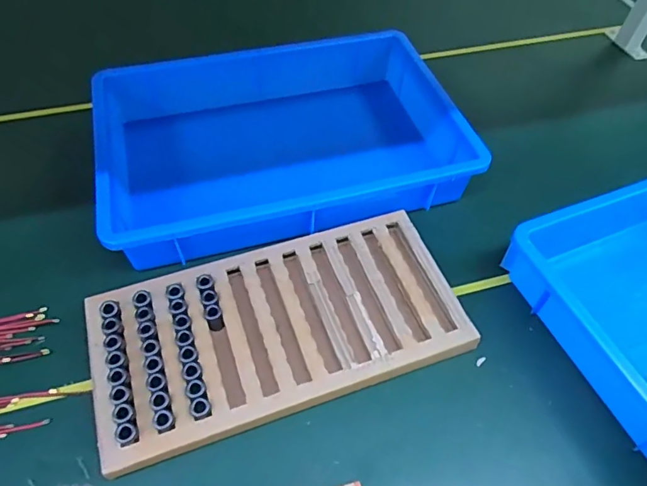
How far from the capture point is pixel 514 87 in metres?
0.750

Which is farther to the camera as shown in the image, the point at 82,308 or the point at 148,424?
the point at 82,308

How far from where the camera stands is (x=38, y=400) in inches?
17.13

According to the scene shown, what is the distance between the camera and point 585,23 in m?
0.976

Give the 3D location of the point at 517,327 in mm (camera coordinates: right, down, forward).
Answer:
(206, 89, 501)

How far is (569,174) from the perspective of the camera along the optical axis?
2.096 ft

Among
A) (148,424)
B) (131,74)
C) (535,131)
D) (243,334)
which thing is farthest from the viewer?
(535,131)

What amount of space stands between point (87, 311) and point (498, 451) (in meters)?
0.408

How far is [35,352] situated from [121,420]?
13.1cm

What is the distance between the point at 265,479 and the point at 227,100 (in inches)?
20.08

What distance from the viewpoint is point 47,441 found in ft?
1.349

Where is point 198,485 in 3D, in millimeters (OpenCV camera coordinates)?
(-106, 206, 401)

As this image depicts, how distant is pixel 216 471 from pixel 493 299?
0.330m

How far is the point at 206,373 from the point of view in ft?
1.406

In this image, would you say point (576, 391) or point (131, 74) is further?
point (131, 74)

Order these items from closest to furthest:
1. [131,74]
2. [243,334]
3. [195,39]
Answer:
[243,334] < [131,74] < [195,39]

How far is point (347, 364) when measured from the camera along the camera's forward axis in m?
0.447

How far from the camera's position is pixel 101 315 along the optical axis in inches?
17.86

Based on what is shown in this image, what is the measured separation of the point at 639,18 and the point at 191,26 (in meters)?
0.935

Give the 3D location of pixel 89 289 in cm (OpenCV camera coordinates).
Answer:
(-23.6, 4.6, 47.4)

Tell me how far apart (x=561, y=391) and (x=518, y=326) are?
7.4 cm

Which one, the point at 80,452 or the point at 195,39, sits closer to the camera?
the point at 80,452

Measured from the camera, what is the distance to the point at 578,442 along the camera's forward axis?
1.427ft
